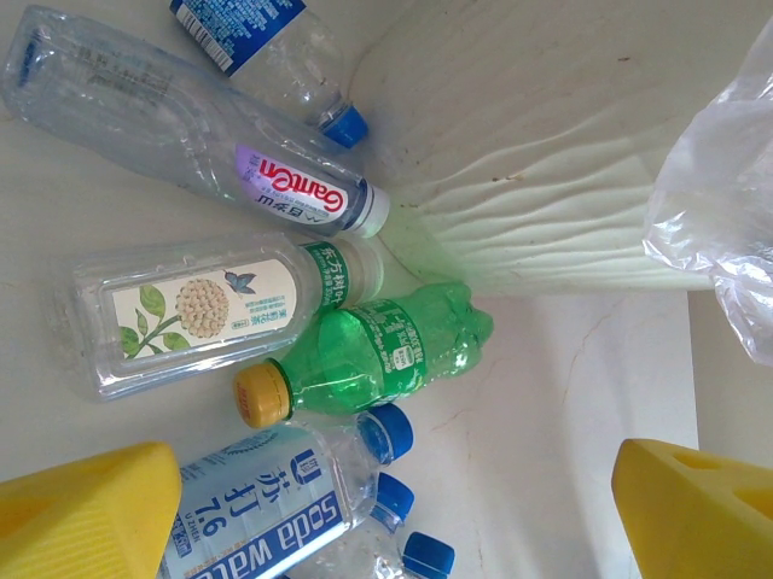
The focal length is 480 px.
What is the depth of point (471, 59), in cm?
22.1
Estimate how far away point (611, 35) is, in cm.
16.7
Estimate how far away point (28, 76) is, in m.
0.183
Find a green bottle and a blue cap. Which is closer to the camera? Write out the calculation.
Green bottle: at (368, 355), depth ≈ 24.2 cm
Blue cap: at (347, 129), depth ≈ 27.7 cm
Depths: 24.2 < 27.7
Answer: green bottle
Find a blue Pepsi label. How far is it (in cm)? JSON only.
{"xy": [232, 29], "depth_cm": 23.0}
